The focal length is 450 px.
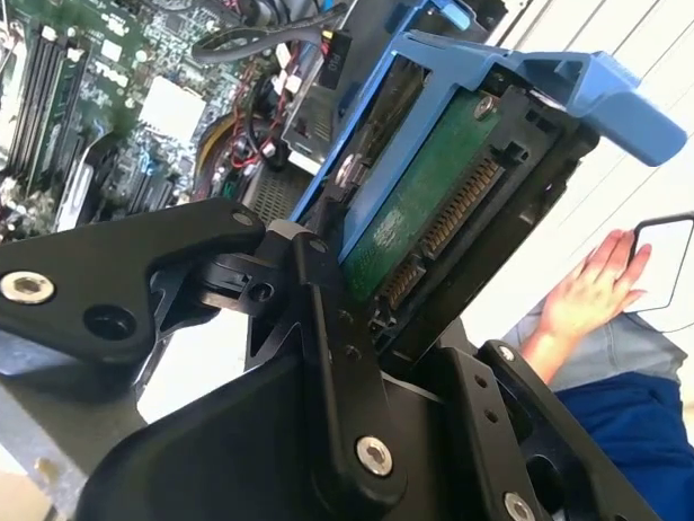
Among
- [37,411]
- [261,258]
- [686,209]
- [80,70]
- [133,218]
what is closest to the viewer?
[37,411]

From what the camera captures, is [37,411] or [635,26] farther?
[635,26]

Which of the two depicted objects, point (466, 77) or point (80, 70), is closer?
point (466, 77)

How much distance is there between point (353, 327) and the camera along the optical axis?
9.0 centimetres

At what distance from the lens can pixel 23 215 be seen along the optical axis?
425 mm

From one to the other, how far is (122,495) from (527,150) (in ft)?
0.28

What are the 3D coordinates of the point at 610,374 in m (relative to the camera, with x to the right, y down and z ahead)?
(0.454, 0.197, 0.767)

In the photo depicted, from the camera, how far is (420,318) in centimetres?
10.6

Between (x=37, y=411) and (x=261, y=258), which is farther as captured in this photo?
(x=261, y=258)

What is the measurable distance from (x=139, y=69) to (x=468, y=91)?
0.35 meters

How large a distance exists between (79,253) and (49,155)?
389 mm

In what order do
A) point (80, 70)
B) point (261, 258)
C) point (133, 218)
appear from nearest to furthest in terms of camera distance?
1. point (133, 218)
2. point (261, 258)
3. point (80, 70)

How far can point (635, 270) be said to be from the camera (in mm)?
587

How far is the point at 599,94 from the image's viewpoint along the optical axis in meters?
0.07

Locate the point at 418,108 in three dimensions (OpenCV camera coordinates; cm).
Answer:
(2.0, -4.1, 12.1)

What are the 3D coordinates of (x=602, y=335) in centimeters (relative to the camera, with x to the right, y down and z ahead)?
(43.5, 12.8, 75.9)

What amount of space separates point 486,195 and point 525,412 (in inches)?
2.14

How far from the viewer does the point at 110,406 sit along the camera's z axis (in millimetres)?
67

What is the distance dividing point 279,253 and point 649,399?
863 millimetres

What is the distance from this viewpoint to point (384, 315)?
10.7cm

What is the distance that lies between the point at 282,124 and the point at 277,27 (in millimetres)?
81

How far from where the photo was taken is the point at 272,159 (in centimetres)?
35.8

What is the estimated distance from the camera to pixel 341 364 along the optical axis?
7.9cm
